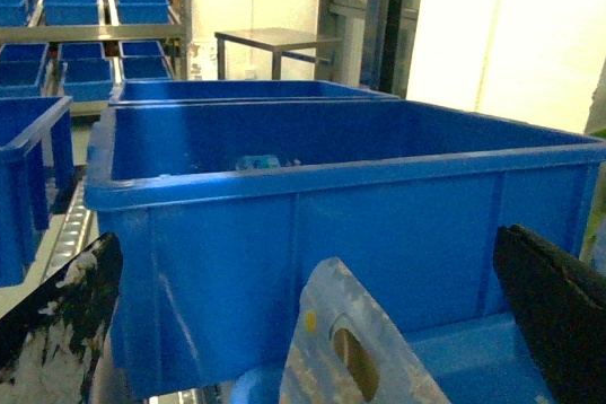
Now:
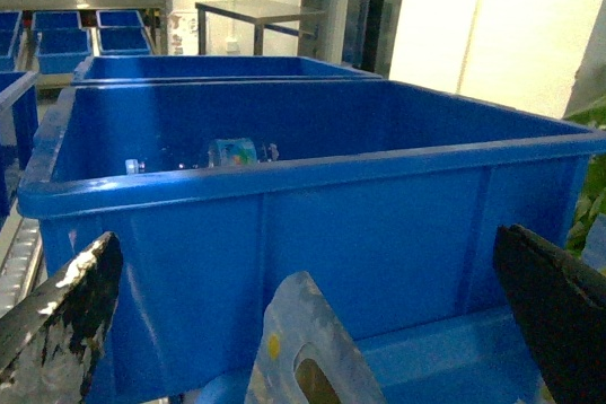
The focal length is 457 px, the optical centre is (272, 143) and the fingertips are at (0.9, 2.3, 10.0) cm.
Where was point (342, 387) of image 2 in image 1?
[373, 346]
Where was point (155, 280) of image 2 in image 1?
[196, 272]
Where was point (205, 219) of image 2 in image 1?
[244, 216]
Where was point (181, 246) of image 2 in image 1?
[221, 241]
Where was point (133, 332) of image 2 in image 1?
[170, 325]
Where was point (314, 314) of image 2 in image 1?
[346, 290]
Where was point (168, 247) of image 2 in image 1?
[210, 242]
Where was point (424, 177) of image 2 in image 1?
[441, 182]
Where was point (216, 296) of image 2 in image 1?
[251, 291]
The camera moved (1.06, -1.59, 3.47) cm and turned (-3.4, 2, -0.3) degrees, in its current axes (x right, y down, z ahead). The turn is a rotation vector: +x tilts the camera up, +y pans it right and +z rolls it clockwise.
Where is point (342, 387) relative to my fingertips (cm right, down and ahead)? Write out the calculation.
Match in image 1: (373, 346)
Lens distortion: small
Without the rotation = (373, 346) rotated by (3.4, -2, 0.3) degrees = (353, 314)
Disparity in y = 314 − 387 = -73 px
Pixels from centre = 314 − 143 = 171 px
Depth = (focal length × move down − pixels from centre × move ahead) ÷ disparity = (457 × (-1.59) − 171 × 3.47) ÷ (-73) = (-726.63 − 593.37) ÷ (-73) = -1320 ÷ (-73) = 18.1 cm
Right of the camera = (x − centre x) × depth ÷ focal length = (342 − 272) × 18.1 ÷ 457 = 2.8 cm
Down from the camera = (y − centre y) × depth ÷ focal length = (387 − 143) × 18.1 ÷ 457 = 9.7 cm
From the fingertips = (right, down, depth) − fingertips = (2.8, 9.7, 18.1) − (0.9, 2.3, 10.0) = (1.9, 7.4, 8.1) cm
Between the fingers? no
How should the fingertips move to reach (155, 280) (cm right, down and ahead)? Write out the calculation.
Match in image 1: (196, 272)
Lens distortion: small
Without the rotation = (196, 272) rotated by (3.4, -2, 0.3) degrees = (180, 243)
Disparity in y = 243 − 280 = -37 px
Pixels from centre = 243 − 143 = 100 px
Depth = (focal length × move down − pixels from centre × move ahead) ÷ disparity = (457 × (-1.59) − 100 × 3.47) ÷ (-37) = (-726.63 − 347) ÷ (-37) = -1073.63 ÷ (-37) = 29.0 cm
Right of the camera = (x − centre x) × depth ÷ focal length = (155 − 272) × 29.0 ÷ 457 = -7.4 cm
Down from the camera = (y − centre y) × depth ÷ focal length = (280 − 143) × 29.0 ÷ 457 = 8.7 cm
From the fingertips = (right, down, depth) − fingertips = (-7.4, 8.7, 29.0) − (0.9, 2.3, 10.0) = (-8.3, 6.4, 19.0) cm
Between the fingers? no
